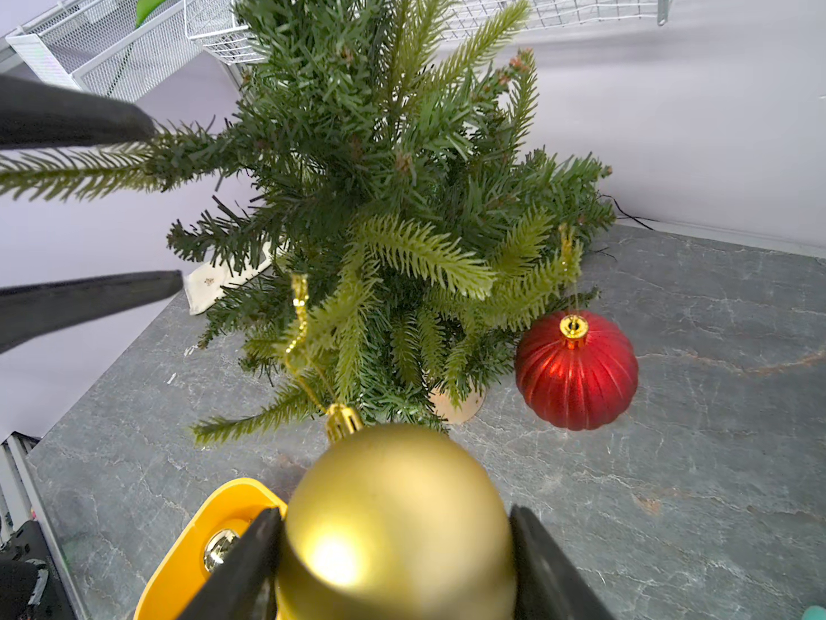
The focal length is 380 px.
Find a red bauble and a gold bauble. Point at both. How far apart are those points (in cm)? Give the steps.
Red bauble: at (578, 367), depth ≈ 16.9 cm
Gold bauble: at (395, 565), depth ≈ 7.0 cm
Gap in the image plane ≈ 8.7 cm
Depth gap = 16.9 - 7.0 = 9.9 cm
Straight-line distance = √(gap in the image plane² + depth gap²) = √(8.7² + 9.9²) = 13.2 cm
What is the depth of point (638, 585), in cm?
29.4
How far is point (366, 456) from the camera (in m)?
0.083
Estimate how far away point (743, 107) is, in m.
0.351
